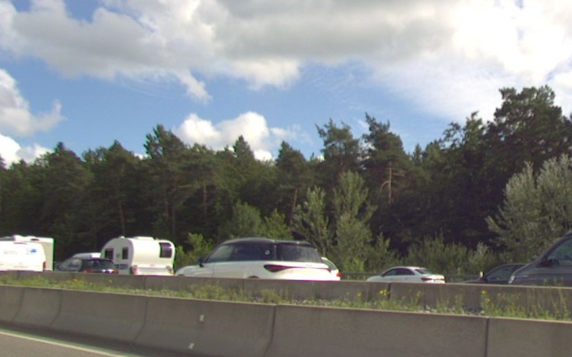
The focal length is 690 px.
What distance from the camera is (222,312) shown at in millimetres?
10224

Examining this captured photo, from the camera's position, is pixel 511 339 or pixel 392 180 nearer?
pixel 511 339

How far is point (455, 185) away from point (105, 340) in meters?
55.7

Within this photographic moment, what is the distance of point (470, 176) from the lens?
202ft

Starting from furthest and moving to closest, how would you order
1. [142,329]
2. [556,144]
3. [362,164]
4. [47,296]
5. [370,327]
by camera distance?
[362,164], [556,144], [47,296], [142,329], [370,327]

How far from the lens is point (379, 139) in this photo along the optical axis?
2904 inches

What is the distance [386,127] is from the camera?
75.4 metres

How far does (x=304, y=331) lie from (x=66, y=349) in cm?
502

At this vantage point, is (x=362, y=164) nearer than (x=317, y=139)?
Yes

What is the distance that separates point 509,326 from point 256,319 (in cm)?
413

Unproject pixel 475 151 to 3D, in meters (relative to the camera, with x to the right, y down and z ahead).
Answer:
(17.67, -2.56, 63.39)

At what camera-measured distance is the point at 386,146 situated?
240ft

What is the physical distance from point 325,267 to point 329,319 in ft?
18.6

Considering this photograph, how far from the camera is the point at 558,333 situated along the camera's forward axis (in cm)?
592

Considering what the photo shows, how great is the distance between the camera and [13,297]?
55.0 feet

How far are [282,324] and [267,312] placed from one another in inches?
15.8

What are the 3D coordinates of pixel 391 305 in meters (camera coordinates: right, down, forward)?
(1.24, 1.45, 8.04)

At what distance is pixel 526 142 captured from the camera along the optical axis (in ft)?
205

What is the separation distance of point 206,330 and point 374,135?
216ft

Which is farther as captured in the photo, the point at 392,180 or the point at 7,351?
the point at 392,180

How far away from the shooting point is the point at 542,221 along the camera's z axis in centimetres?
3655

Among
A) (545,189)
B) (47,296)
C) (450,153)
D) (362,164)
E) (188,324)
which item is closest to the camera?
(188,324)

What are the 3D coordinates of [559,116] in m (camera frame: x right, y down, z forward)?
(23.71, -5.42, 57.93)
